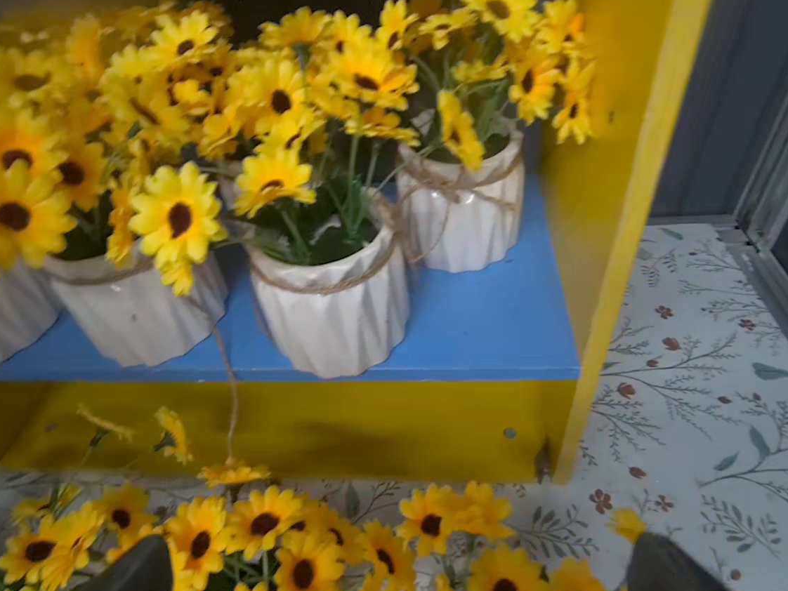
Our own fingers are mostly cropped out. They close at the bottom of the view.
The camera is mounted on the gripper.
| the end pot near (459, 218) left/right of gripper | right |
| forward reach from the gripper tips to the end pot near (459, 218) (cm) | 24.5 |
